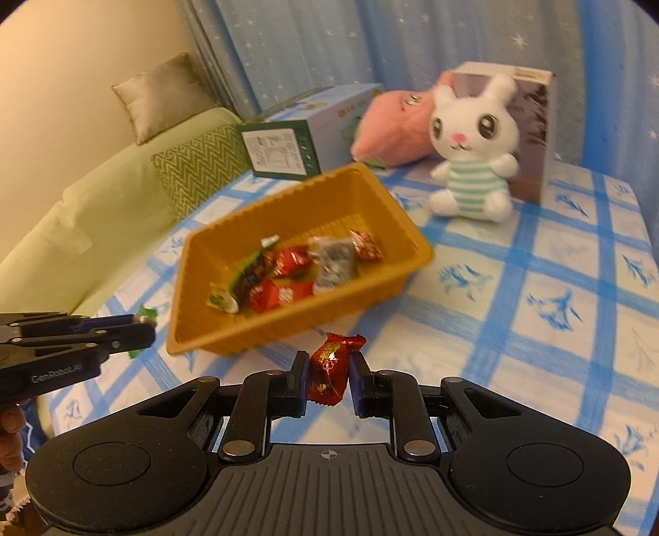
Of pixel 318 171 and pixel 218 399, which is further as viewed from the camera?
pixel 318 171

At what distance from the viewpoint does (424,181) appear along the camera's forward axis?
1.539 ft

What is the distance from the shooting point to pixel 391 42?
0.586 meters

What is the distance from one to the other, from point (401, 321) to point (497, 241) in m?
0.164

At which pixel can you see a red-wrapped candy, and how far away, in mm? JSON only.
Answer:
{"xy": [331, 367], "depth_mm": 134}

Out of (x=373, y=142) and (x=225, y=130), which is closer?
(x=373, y=142)

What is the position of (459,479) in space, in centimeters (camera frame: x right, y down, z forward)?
(2.5, 3.7, 4.6)

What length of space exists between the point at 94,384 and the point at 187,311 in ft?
0.758

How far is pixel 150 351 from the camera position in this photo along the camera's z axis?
36.8 centimetres

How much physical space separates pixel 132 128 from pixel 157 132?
215 mm

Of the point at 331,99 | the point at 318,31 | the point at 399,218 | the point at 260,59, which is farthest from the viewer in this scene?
the point at 260,59

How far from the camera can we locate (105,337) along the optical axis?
0.523 feet

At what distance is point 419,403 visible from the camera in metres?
0.075

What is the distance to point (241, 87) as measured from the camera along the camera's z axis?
1.187m

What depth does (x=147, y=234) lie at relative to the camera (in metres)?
1.266

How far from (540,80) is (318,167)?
38.6 centimetres

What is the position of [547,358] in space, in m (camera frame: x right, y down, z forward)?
(0.200, 0.067, 0.225)

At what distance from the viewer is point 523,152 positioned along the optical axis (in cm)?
32.6
